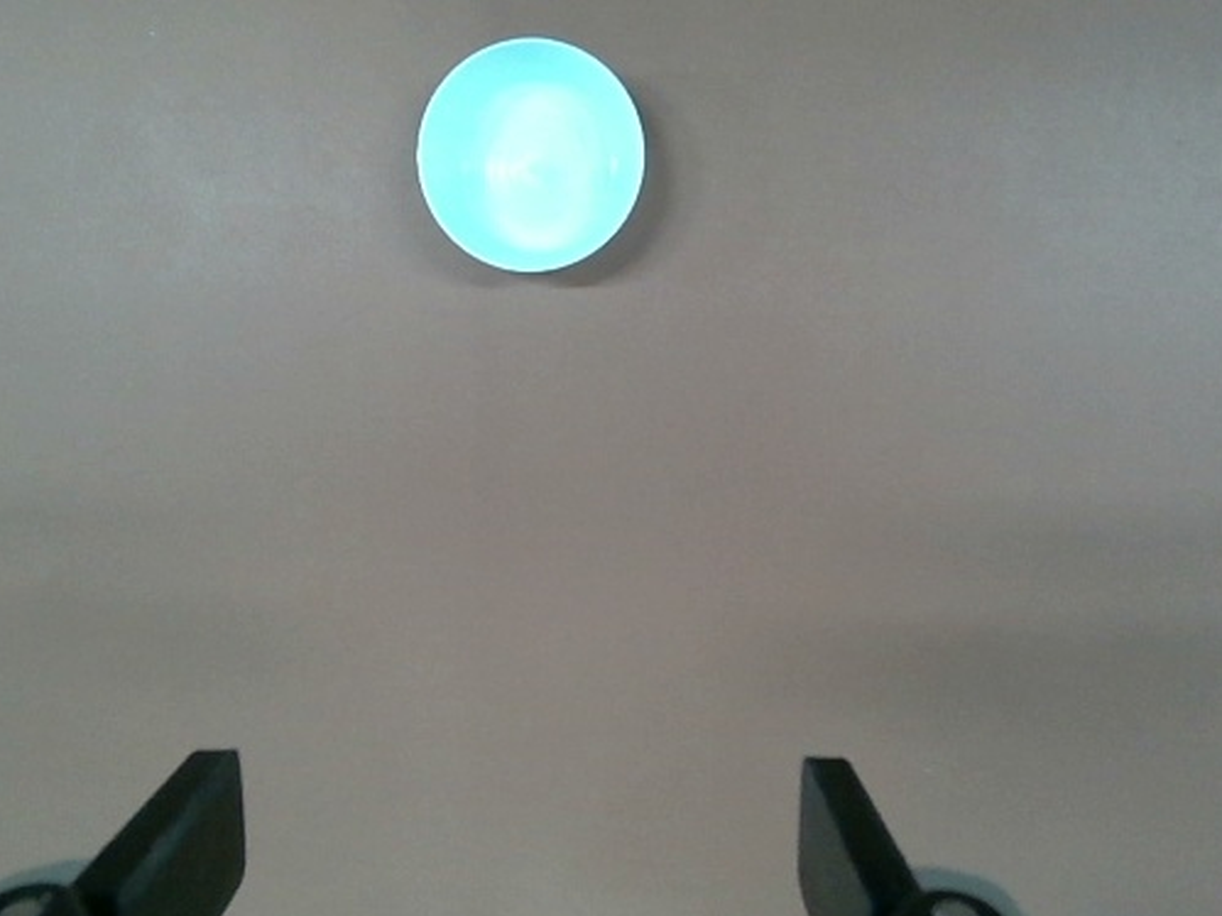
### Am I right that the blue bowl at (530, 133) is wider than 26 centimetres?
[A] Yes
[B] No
B

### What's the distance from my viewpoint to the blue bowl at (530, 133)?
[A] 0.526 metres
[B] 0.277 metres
A

